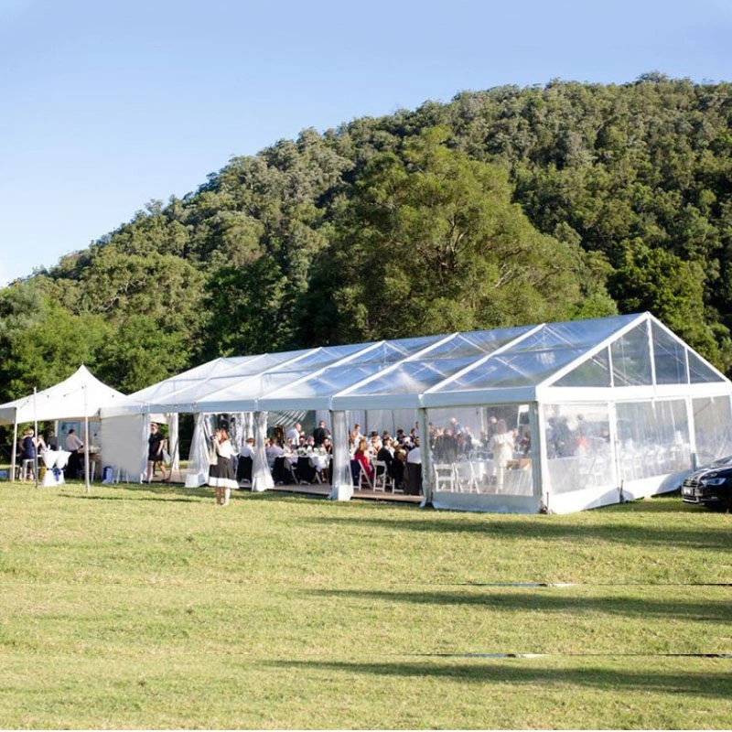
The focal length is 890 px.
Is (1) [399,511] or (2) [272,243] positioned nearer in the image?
(1) [399,511]

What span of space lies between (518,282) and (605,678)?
27408 millimetres

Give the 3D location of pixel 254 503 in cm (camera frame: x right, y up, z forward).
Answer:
(-207, -256, 1666)

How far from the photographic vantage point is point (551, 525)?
42.4 feet

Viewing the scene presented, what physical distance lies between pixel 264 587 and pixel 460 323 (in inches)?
873

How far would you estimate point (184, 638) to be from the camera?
6855 millimetres

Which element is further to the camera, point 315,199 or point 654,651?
point 315,199

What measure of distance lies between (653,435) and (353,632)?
11.6m

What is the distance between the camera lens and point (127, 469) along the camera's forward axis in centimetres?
2320

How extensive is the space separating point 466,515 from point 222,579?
6001 mm

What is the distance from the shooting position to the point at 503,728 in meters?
4.62

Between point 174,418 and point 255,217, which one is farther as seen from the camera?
point 255,217

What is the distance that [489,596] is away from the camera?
27.5 feet

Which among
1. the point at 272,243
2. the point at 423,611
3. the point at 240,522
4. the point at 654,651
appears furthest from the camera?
the point at 272,243

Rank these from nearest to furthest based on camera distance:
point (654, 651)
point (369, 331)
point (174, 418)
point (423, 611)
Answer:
point (654, 651) < point (423, 611) < point (174, 418) < point (369, 331)

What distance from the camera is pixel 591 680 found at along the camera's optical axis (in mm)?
5570

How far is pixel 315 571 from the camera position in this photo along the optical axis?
31.9 ft

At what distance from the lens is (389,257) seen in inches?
1315

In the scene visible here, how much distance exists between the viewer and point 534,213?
155 ft

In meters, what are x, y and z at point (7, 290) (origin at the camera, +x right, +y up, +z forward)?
(-16.56, 3.49, 41.34)

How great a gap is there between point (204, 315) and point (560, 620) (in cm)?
4002

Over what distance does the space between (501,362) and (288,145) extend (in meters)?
60.8

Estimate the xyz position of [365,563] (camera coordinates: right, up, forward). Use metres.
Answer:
(-0.01, -2.24, 10.17)
